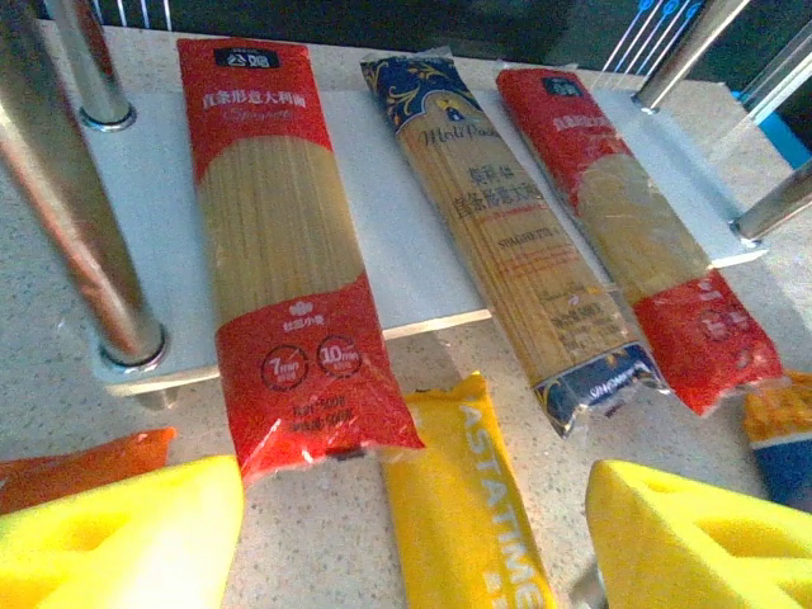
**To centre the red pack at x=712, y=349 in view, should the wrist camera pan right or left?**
right

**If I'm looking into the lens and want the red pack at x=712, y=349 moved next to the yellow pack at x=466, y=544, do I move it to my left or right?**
right

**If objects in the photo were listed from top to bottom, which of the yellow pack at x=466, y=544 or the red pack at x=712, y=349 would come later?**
the yellow pack

